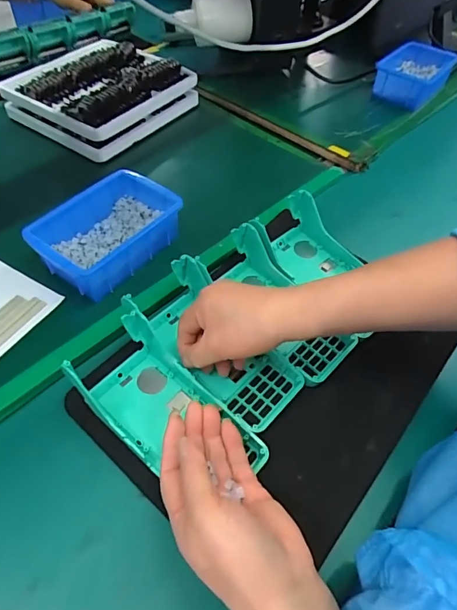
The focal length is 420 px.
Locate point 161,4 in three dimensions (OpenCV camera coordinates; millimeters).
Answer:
(-187, -837, 1145)

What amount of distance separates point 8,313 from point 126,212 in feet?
0.56

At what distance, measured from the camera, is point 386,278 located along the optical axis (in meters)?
0.32

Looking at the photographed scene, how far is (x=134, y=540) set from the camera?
367 mm

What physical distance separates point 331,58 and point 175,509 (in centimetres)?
83.8

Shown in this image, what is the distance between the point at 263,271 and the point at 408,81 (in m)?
0.47

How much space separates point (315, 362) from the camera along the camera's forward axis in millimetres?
410

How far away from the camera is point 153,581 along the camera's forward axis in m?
0.35

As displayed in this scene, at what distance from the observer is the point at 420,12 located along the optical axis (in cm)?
71.1

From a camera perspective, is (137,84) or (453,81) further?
(453,81)

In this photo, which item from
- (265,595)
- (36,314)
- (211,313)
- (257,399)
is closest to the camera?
(265,595)

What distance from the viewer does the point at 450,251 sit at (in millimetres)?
306

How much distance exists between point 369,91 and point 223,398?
0.63 meters

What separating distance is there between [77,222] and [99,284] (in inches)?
4.22

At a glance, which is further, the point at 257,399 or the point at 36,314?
the point at 36,314

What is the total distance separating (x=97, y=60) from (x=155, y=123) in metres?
0.15

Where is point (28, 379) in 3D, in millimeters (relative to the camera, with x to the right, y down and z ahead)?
(-183, 68, 379)

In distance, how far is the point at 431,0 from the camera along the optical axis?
714 mm

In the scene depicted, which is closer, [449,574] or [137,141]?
[449,574]

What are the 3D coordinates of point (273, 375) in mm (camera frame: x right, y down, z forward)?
(43, 67, 397)

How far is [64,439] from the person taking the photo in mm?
384

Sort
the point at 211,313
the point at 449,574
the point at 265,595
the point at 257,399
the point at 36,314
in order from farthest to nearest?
the point at 36,314
the point at 257,399
the point at 211,313
the point at 265,595
the point at 449,574

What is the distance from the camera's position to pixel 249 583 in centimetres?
22.6
